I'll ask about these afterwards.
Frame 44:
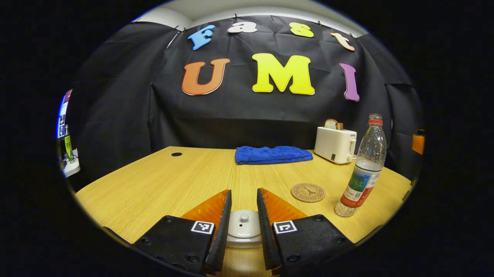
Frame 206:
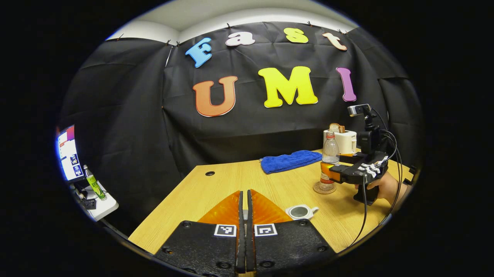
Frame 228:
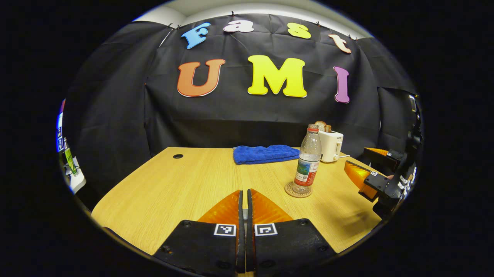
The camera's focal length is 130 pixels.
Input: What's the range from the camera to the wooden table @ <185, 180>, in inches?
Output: 13.8 inches
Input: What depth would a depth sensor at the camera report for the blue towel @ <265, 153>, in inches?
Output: 22.2 inches
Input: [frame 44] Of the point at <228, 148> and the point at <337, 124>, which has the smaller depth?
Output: The point at <337, 124>
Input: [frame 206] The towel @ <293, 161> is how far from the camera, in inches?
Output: 22.7 inches
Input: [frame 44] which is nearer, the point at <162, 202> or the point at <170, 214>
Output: The point at <170, 214>
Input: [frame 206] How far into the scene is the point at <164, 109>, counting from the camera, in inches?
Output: 27.7 inches
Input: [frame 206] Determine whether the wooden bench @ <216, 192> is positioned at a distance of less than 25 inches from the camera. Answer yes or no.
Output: Yes
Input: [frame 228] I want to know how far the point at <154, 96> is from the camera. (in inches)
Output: 22.8 inches
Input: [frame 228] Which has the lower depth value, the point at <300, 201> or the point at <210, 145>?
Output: The point at <300, 201>
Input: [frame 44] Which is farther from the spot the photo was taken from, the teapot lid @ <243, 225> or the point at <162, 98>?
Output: The point at <162, 98>
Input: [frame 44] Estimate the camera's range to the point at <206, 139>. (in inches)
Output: 25.1 inches
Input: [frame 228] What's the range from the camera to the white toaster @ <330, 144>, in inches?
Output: 18.1 inches
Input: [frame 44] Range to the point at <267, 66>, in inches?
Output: 21.7 inches
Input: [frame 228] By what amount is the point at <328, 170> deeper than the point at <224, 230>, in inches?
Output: 14.4 inches
